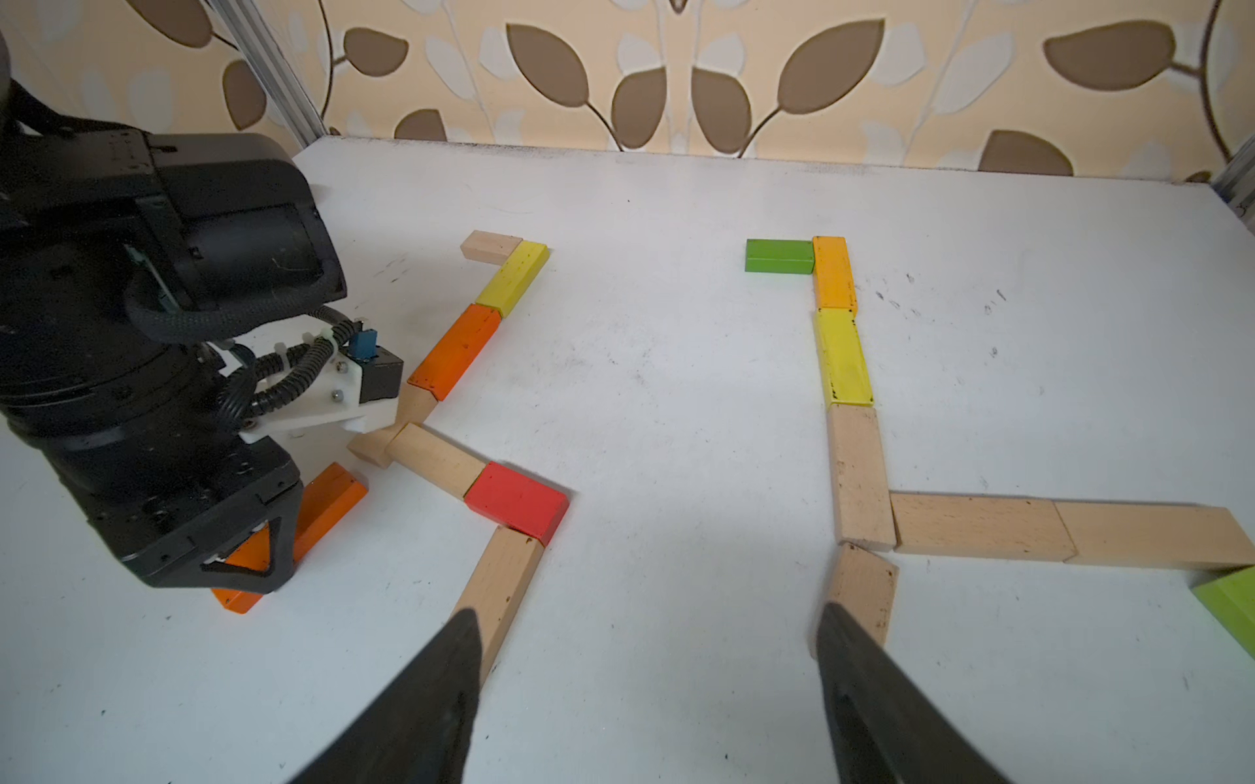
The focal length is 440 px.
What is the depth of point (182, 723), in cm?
23.8
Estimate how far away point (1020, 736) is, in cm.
20.8
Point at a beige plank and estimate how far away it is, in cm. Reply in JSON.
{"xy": [856, 458], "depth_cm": 29.0}
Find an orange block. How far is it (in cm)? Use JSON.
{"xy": [464, 341], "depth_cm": 38.2}
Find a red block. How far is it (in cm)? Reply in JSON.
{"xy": [512, 499], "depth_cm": 28.7}
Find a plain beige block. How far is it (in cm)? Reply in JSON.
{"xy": [982, 526], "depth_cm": 25.9}
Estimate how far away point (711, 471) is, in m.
0.303
